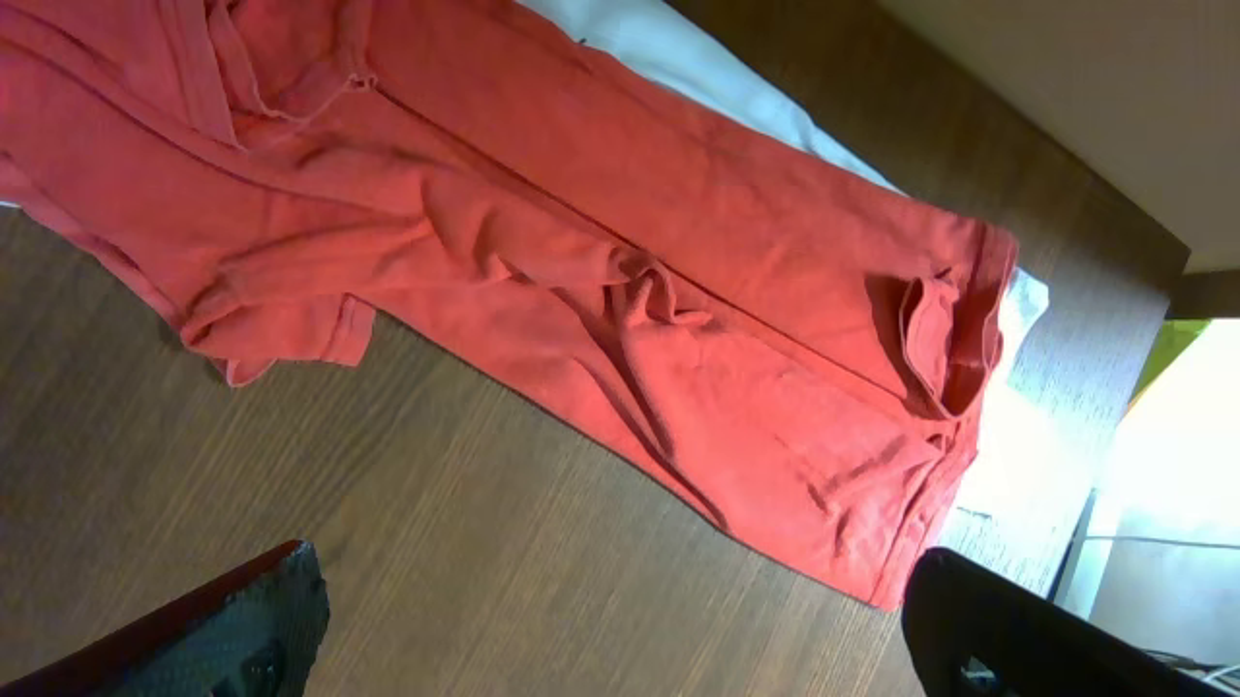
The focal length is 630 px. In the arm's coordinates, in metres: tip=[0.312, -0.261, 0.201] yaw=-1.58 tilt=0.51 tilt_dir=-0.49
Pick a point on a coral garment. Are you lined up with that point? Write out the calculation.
Coral garment: at (324, 161)
Going straight down, the gripper lands at: (506, 426)
Gap right in the image ≈ -0.081 m
Gap up in the image ≈ 0.118 m
Image right, in the arm's axes = (cos(yaw), sin(yaw)) = (cos(-1.58), sin(-1.58)) = (-0.009, -1.000)
Image up, in the arm's axes = (-sin(yaw), cos(yaw)) = (1.000, -0.009)
Move = gap right * image right + gap up * image up = -0.081 * (-0.009, -1.000) + 0.118 * (1.000, -0.009) = (0.119, 0.080) m
New position = tip + move = (0.312, -0.261) + (0.119, 0.080) = (0.431, -0.181) m
Distance to move = sqrt(0.119^2 + 0.080^2) = 0.143 m
Lined up (within 0.02 m)? 0.143 >= 0.02, so no
